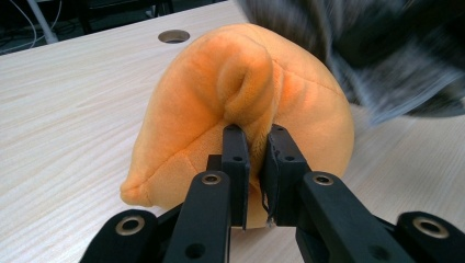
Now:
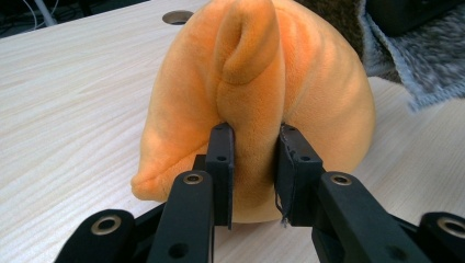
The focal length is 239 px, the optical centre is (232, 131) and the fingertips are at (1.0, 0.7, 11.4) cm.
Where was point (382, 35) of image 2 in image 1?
[348, 67]
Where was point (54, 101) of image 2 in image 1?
[53, 114]
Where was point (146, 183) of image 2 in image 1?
[131, 191]
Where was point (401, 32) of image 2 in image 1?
[363, 63]
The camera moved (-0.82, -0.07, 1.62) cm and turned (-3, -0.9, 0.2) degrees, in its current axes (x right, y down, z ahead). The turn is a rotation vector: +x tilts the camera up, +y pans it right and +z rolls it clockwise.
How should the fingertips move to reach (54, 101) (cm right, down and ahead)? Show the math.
Match in image 1: (53, 114)
Lens distortion: small
Corrected for the turn = (53, 114) rotated by (3, 0.9, -0.2) degrees = (58, 102)
Disparity in x = 58 − 54 = 4 px, too small to triangulate
Depth ≈ 22.9 cm
Right of the camera ≈ -17.3 cm
Down from the camera ≈ -2.9 cm
Offset = (right, down, depth) − fingertips = (-17.3, -2.9, 22.9) − (1.0, 0.7, 11.4) = (-18.3, -3.6, 11.5) cm
If I closed now, would that point be between the fingertips? no
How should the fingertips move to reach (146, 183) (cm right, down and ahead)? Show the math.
Match in image 1: (131, 191)
Lens distortion: small
Corrected for the turn = (131, 191) rotated by (3, 0.9, -0.2) degrees = (137, 178)
Disparity in x = 137 − 146 = -9 px, too small to triangulate
Depth ≈ 11.0 cm
Right of the camera = (x − centre x) × depth ÷ focal length = (146 − 232) × 11.0 ÷ 239 = -4.0 cm
Down from the camera = (y − centre y) × depth ÷ focal length = (183 − 131) × 11.0 ÷ 239 = 2.4 cm
Offset = (right, down, depth) − fingertips = (-4.0, 2.4, 11.0) − (1.0, 0.7, 11.4) = (-5.0, 1.7, -0.4) cm
If I closed now, would that point be between the fingertips? maybe
